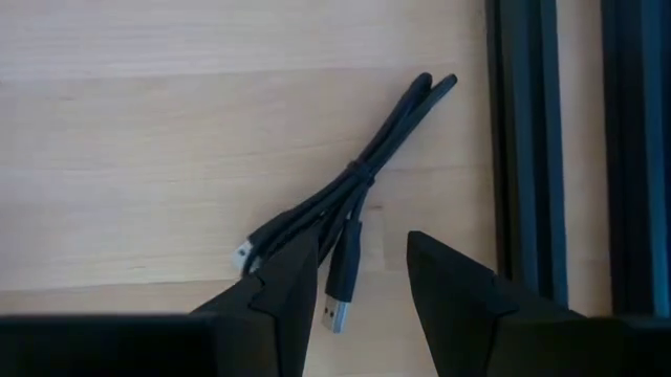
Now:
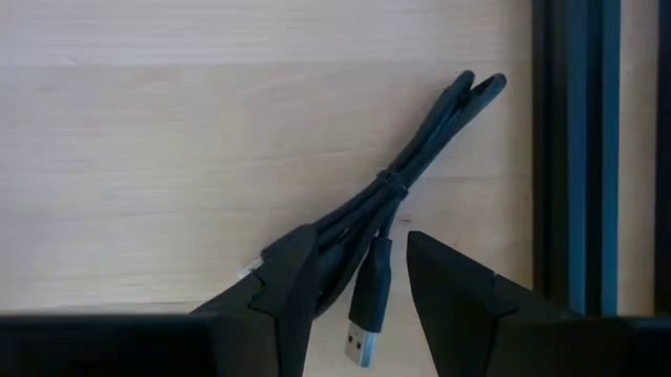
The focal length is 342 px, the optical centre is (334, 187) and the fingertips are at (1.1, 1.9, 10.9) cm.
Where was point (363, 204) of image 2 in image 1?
[335, 190]
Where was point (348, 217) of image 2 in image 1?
[323, 202]
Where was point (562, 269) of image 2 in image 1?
[519, 250]
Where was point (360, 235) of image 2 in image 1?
[334, 217]
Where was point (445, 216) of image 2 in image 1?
[412, 202]
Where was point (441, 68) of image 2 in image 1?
[406, 71]
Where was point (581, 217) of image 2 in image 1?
[532, 201]
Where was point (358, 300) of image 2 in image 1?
[333, 275]
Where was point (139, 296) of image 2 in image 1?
[139, 277]
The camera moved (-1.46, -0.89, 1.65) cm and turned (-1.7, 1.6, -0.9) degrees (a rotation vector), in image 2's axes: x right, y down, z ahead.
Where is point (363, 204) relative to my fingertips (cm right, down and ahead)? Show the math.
In image 1: (335, 190)
Lens distortion: small
With the camera's turn undone = (335, 190) rotated by (1.7, -1.6, 0.9) degrees = (325, 180)
Disparity in x = 325 − 363 = -38 px
Pixels from centre = 325 − 334 = -9 px
Depth = (focal length × move right − pixels from centre × move ahead) ÷ disparity = (342 × (-1.46) − (-9) × 1.65) ÷ (-38) = (-499.32 − (-14.85)) ÷ (-38) = -484.47 ÷ (-38) = 12.7 cm
Right of the camera = (x − centre x) × depth ÷ focal length = (363 − 334) × 12.7 ÷ 342 = 1.1 cm
Down from the camera = (y − centre y) × depth ÷ focal length = (204 − 187) × 12.7 ÷ 342 = 0.6 cm
From the fingertips = (right, down, depth) − fingertips = (1.1, 0.6, 12.7) − (1.1, 1.9, 10.9) = (0.0, -1.3, 1.8) cm
Would closing now pinch that exact spot? no
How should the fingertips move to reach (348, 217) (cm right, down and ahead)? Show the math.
In image 1: (323, 202)
Lens distortion: small
With the camera's turn undone = (323, 202) rotated by (1.7, -1.6, 0.9) degrees = (313, 192)
Disparity in x = 313 − 348 = -35 px
Pixels from centre = 313 − 334 = -21 px
Depth = (focal length × move right − pixels from centre × move ahead) ÷ disparity = (342 × (-1.46) − (-21) × 1.65) ÷ (-35) = (-499.32 − (-34.65)) ÷ (-35) = -464.67 ÷ (-35) = 13.3 cm
Right of the camera = (x − centre x) × depth ÷ focal length = (348 − 334) × 13.3 ÷ 342 = 0.5 cm
Down from the camera = (y − centre y) × depth ÷ focal length = (217 − 187) × 13.3 ÷ 342 = 1.2 cm
From the fingertips = (right, down, depth) − fingertips = (0.5, 1.2, 13.3) − (1.1, 1.9, 10.9) = (-0.6, -0.7, 2.4) cm
Would closing now pinch that exact spot? no
